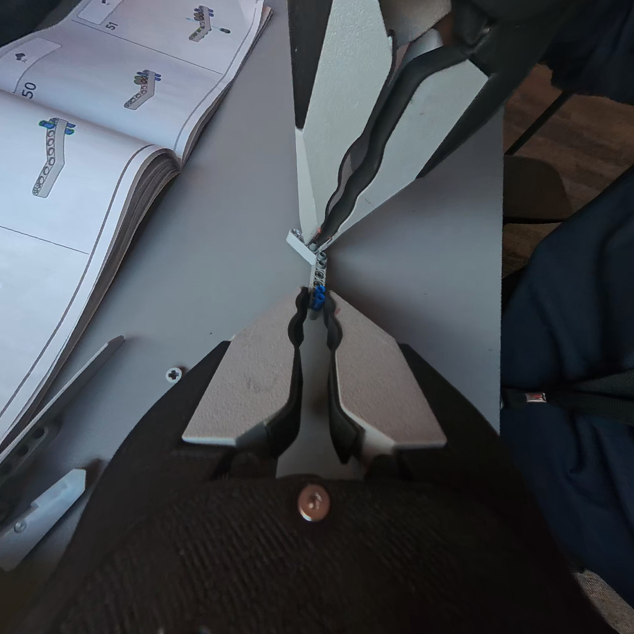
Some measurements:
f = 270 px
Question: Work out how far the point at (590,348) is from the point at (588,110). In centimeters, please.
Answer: roughly 242.2 centimeters

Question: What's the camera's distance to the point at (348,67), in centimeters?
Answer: Close to 9.2 centimeters.

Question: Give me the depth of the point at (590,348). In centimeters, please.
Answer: I'd estimate 21.2 centimeters.

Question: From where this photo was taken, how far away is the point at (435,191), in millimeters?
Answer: About 210 millimeters.

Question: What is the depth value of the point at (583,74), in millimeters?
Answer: Approximately 242 millimeters.

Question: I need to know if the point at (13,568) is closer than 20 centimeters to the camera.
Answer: Yes.

